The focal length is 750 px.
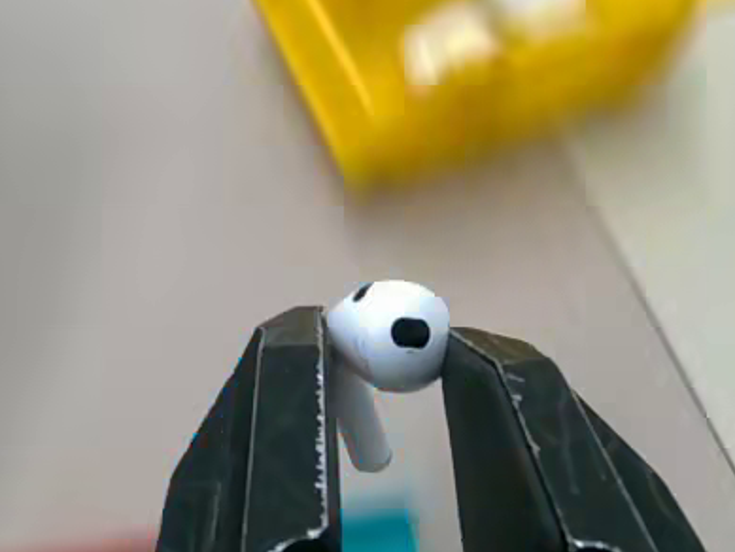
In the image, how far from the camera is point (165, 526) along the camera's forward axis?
0.061m

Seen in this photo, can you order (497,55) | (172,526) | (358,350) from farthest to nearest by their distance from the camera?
(497,55) > (358,350) > (172,526)

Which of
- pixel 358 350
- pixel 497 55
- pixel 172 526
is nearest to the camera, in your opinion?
pixel 172 526

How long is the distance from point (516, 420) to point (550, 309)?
230mm

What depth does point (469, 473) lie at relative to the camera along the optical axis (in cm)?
8.4

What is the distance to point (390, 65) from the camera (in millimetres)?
339

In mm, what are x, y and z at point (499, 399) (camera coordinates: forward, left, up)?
(74, -13, -12)

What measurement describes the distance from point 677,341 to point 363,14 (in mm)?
196

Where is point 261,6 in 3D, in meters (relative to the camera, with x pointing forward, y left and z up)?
(0.311, 0.044, 0.112)

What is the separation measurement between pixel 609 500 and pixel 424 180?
25.7 centimetres

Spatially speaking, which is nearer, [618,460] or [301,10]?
[618,460]

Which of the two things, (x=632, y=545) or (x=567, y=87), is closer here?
(x=632, y=545)

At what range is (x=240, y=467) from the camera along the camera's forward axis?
0.064m

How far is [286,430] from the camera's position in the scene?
6.7cm

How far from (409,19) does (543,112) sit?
84mm

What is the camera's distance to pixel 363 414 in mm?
114

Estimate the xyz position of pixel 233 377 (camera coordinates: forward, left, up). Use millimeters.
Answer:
(77, 14, -11)

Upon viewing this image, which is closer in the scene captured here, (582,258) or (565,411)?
(565,411)

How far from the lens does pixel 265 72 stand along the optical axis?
336mm

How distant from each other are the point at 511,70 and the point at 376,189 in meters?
0.073

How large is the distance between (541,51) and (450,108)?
0.038 m

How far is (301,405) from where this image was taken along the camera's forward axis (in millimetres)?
70

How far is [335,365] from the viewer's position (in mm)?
101
